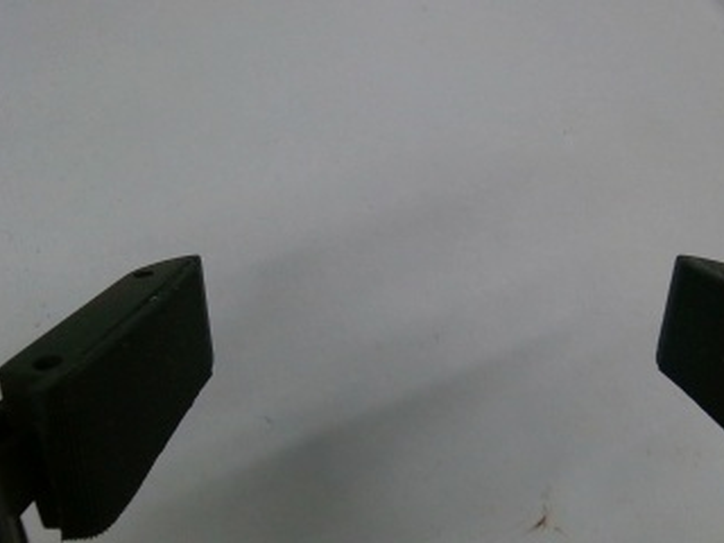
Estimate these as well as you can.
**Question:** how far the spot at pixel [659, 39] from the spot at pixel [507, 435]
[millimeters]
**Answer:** As the crow flies, the spot at pixel [659, 39] to the spot at pixel [507, 435] is 159 mm.

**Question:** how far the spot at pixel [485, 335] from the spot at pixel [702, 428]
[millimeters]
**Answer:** As the crow flies, the spot at pixel [485, 335] to the spot at pixel [702, 428] is 61 mm.

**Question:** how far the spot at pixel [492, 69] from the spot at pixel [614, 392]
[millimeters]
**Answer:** As the crow flies, the spot at pixel [492, 69] to the spot at pixel [614, 392] is 109 mm.

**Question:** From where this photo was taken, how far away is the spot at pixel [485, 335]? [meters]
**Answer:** The estimated depth of the spot at pixel [485, 335] from the camera is 0.12 m.

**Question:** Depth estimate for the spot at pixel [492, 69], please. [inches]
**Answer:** The spot at pixel [492, 69] has a depth from the camera of 6 in.

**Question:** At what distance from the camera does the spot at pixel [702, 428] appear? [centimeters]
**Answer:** The z-distance from the camera to the spot at pixel [702, 428] is 12 cm.

